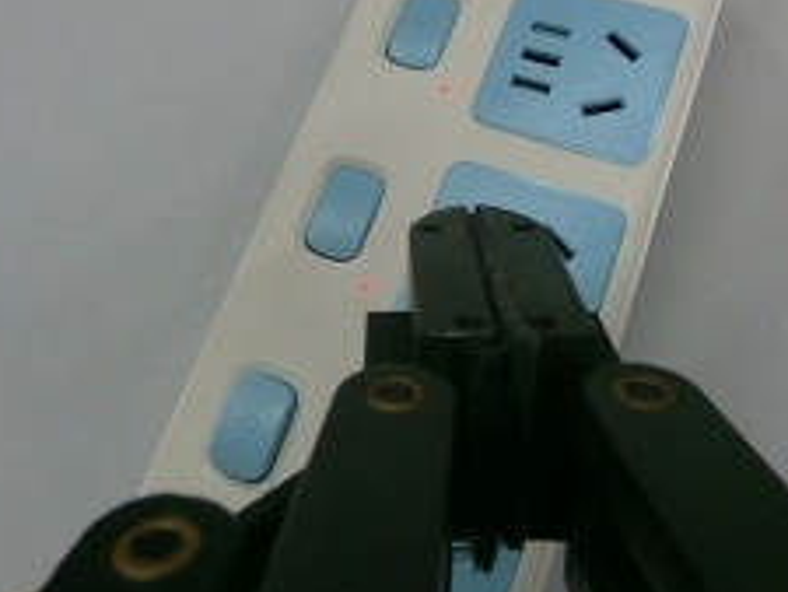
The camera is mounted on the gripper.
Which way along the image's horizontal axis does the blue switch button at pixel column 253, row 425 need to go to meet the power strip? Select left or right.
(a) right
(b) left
a
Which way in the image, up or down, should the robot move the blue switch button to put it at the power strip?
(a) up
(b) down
a
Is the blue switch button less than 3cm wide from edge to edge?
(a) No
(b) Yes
b
